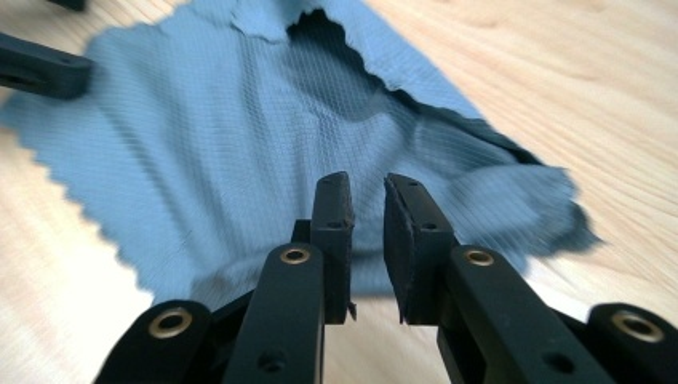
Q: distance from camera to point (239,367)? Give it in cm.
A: 4.6 cm
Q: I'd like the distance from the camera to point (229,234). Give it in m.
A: 0.149 m
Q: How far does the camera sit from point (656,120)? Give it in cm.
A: 18.7 cm
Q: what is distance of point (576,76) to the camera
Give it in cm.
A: 19.8 cm
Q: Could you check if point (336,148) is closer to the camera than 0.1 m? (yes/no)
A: no
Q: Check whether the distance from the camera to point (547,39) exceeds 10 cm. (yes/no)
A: yes
